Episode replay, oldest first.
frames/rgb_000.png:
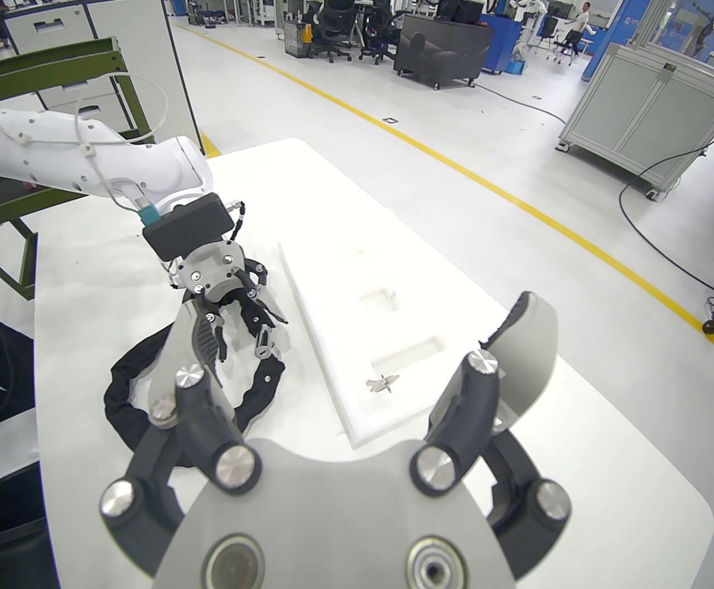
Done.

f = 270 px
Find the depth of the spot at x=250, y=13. Seen from the camera, the spot at x=250, y=13 lies at a depth of 4.7 m.
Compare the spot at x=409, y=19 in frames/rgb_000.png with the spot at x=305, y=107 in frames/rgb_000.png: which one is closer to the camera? Of the spot at x=409, y=19 in frames/rgb_000.png and the spot at x=305, y=107 in frames/rgb_000.png, the shallower in depth is the spot at x=305, y=107 in frames/rgb_000.png.
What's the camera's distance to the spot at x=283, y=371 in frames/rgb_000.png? The camera is separated from the spot at x=283, y=371 in frames/rgb_000.png by 0.3 m.
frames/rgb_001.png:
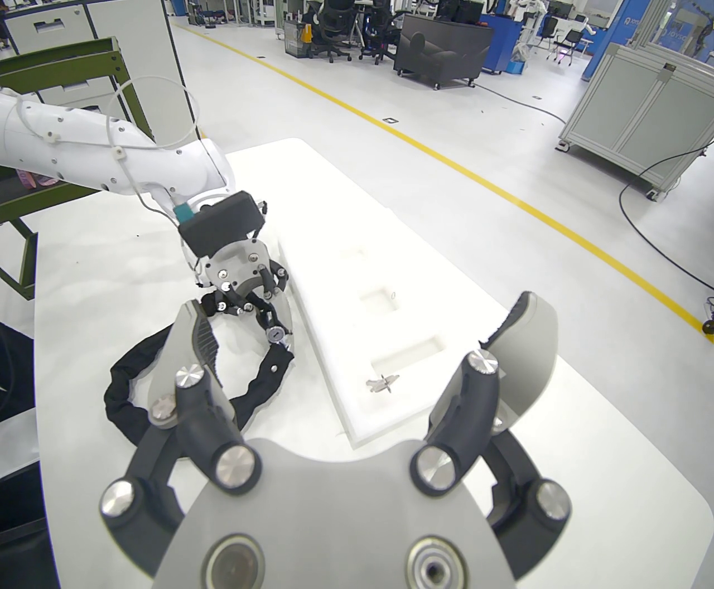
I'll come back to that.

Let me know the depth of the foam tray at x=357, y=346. Relative to the camera, the foam tray at x=357, y=346 sits at a depth of 0.3 m.
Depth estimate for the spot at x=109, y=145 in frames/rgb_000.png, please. Measured from the camera, the spot at x=109, y=145 in frames/rgb_000.png is 0.3 m away.
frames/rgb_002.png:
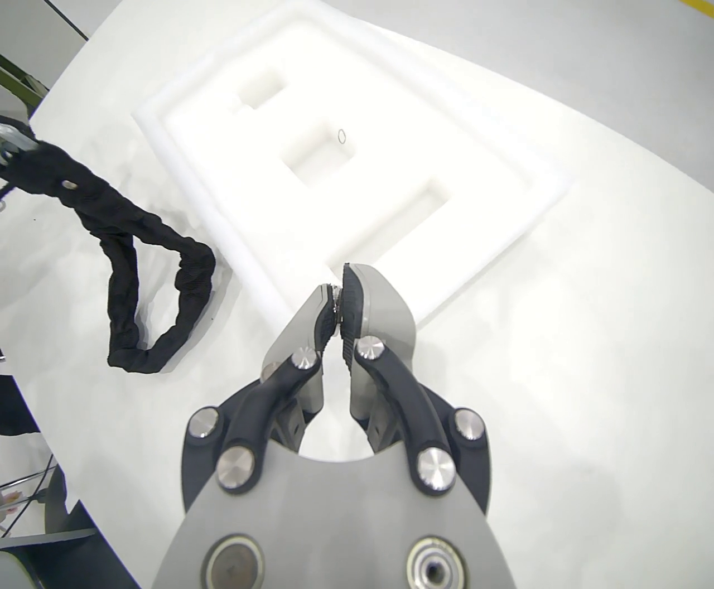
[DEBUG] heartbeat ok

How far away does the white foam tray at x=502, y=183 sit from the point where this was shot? The z-distance from the camera to the white foam tray at x=502, y=183 is 0.2 m.
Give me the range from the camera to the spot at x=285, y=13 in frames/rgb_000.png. From the look of it, the spot at x=285, y=13 in frames/rgb_000.png is 3.6 m from the camera.
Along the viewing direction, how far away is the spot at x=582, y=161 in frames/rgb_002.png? The depth at the spot at x=582, y=161 in frames/rgb_002.png is 0.2 m.
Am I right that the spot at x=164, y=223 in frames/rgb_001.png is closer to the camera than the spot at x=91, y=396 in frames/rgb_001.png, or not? No.
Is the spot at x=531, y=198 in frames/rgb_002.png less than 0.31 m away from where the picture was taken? Yes.
